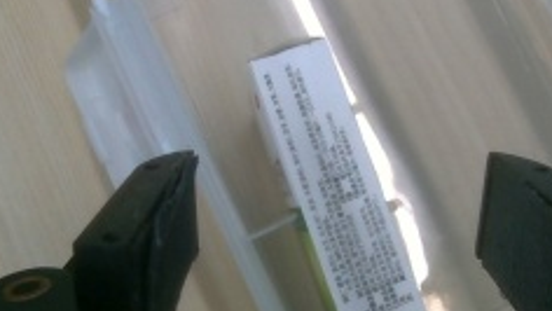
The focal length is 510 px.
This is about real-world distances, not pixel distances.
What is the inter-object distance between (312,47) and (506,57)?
0.157 meters

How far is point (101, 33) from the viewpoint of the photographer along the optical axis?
165 millimetres

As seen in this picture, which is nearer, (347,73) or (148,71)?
(148,71)

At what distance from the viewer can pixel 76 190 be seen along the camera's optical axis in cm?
25.9

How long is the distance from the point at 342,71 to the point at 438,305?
0.131 meters

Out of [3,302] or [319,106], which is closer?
[3,302]

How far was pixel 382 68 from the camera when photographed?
27.0cm

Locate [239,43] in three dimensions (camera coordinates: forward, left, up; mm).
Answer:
(268, 19, 59)

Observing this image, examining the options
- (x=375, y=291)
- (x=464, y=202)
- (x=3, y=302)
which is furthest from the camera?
(x=464, y=202)

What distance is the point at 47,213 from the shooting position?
0.257 meters

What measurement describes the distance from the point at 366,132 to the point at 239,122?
6.6 centimetres

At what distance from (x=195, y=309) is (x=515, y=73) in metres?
0.211

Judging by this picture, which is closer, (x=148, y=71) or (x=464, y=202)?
(x=148, y=71)

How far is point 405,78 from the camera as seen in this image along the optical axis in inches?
10.62

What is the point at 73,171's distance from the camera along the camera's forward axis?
0.260 meters

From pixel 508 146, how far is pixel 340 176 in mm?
149

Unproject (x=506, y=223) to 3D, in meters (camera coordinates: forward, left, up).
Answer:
(0.093, -0.043, -0.013)

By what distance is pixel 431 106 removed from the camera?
269 mm

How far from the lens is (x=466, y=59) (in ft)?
0.893

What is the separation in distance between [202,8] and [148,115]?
0.125 metres

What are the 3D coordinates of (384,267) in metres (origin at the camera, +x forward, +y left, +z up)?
(0.161, -0.035, -0.036)

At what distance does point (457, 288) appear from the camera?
0.259 meters

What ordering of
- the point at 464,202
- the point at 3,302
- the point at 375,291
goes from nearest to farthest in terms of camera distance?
1. the point at 3,302
2. the point at 375,291
3. the point at 464,202
